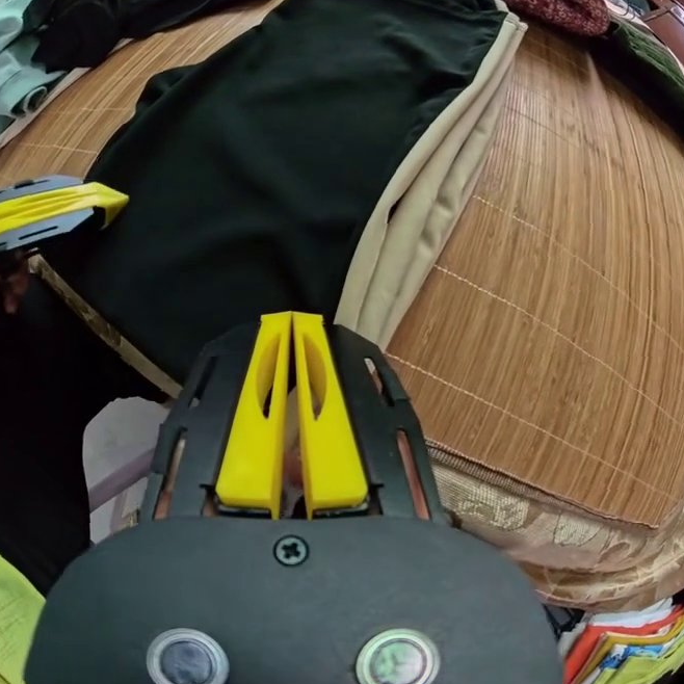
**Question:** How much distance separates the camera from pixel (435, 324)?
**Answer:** Around 17.8 centimetres.

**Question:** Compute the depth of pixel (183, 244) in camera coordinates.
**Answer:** Around 17.5 centimetres.

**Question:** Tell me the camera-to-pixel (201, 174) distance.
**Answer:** Around 17.9 centimetres.

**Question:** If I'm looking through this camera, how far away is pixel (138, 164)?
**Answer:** Around 17.6 centimetres.

